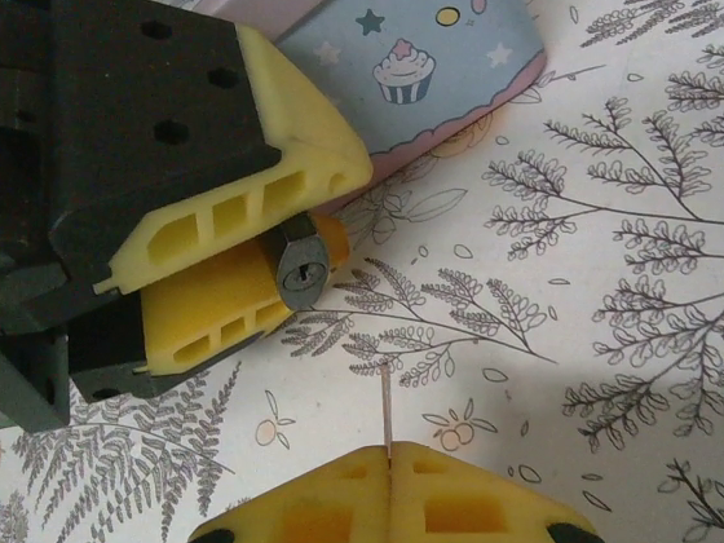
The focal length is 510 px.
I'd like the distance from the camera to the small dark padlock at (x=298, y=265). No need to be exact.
12 cm from the camera.

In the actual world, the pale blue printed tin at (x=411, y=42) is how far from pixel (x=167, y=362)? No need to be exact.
Estimated: 10 cm.

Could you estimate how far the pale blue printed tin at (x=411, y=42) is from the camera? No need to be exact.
14 cm, roughly.

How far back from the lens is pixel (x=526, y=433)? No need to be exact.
I'd estimate 11 cm.

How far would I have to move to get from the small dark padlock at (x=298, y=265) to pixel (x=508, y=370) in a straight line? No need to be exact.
roughly 6 cm

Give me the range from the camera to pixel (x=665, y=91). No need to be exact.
Close to 12 cm.

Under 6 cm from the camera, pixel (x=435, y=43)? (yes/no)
no

